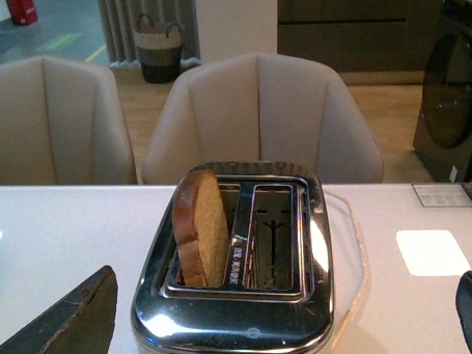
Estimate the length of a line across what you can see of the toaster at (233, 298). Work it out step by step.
True span: about 14.5 cm
Opposite edges: (134, 298), (333, 298)
Span in pixels = 333 - 134 = 199 px
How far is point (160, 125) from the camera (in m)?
0.859
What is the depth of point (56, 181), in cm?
100.5
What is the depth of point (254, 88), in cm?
92.7
